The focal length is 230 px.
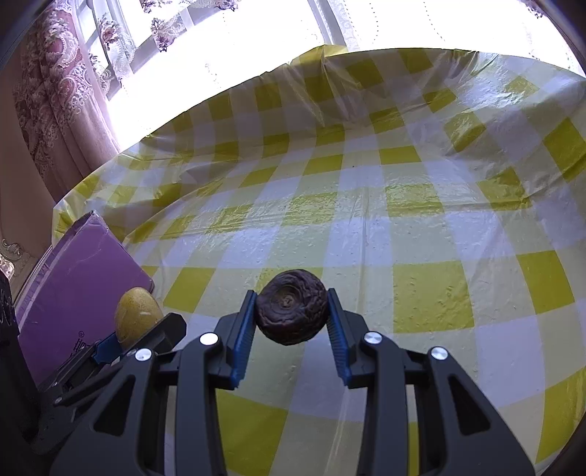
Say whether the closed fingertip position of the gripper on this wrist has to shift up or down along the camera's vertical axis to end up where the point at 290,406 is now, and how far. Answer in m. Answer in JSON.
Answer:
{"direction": "down", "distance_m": 0.063}

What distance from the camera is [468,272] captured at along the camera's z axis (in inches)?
5.09

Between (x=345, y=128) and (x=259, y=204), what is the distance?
0.790ft

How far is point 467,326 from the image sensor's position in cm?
10.4

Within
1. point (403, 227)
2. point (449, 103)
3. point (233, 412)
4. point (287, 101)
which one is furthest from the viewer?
point (287, 101)

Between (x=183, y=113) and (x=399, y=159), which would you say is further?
(x=183, y=113)

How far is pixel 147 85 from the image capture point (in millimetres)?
431

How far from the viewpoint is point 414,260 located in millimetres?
157

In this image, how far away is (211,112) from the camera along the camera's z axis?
42.4 centimetres

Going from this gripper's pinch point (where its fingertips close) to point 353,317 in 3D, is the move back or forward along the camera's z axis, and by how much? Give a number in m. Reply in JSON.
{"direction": "back", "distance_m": 0.037}

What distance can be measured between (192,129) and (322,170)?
1.162 ft

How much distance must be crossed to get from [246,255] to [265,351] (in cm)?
10.9

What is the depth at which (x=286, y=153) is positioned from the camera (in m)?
0.411

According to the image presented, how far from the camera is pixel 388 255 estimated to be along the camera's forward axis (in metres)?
0.169

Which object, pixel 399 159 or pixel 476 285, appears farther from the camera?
pixel 399 159

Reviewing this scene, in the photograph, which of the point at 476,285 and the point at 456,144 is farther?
the point at 456,144

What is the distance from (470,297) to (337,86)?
1.354 ft

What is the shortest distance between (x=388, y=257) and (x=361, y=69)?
375 mm

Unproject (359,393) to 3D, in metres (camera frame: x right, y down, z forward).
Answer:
(0.038, 0.087, 0.105)

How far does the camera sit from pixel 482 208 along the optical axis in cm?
16.2

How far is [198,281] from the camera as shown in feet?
0.733

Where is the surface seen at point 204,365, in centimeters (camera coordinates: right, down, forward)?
(-2.9, 4.1, 6.3)

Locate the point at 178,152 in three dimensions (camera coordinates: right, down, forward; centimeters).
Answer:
(-27.7, -21.7, 47.0)

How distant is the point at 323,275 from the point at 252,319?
8.7 centimetres

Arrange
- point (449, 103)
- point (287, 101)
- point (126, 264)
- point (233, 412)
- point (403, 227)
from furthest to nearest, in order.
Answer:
point (287, 101), point (449, 103), point (126, 264), point (403, 227), point (233, 412)

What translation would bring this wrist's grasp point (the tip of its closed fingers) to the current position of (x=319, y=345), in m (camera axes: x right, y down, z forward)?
(0.016, 0.031, 0.007)

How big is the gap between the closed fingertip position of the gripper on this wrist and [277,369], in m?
0.049
